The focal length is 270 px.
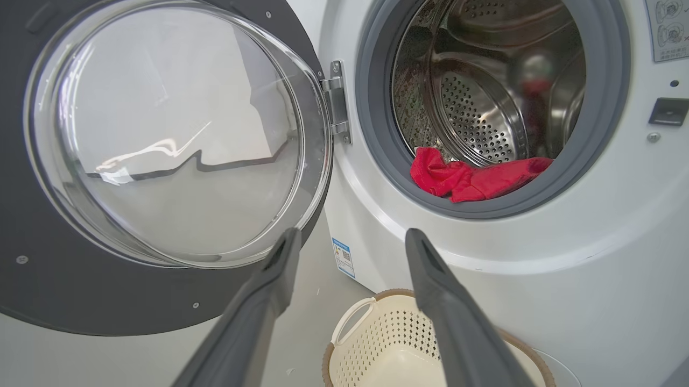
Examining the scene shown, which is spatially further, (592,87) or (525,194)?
(525,194)

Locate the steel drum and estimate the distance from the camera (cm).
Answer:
(485, 108), 61.6 cm

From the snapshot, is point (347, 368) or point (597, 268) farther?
point (347, 368)

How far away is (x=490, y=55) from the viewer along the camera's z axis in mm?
562

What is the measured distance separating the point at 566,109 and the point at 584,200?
0.342 m

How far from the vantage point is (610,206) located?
25.1 centimetres

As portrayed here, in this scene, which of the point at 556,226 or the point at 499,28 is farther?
the point at 499,28

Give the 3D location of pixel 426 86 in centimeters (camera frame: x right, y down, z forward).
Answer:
(20.5, -32.2, 66.1)

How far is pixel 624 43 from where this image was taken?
0.639 feet

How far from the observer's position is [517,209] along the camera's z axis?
32.5 centimetres

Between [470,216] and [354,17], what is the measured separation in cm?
32.1

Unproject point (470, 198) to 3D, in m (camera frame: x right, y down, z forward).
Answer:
(0.174, -0.023, 0.366)

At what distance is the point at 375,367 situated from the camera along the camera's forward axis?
0.482 meters

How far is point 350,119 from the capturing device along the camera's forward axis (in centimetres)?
45.7

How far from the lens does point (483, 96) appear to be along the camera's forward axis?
0.609m

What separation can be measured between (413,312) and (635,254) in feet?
1.023

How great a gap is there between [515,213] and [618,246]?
0.339 ft

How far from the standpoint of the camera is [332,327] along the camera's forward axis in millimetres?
585
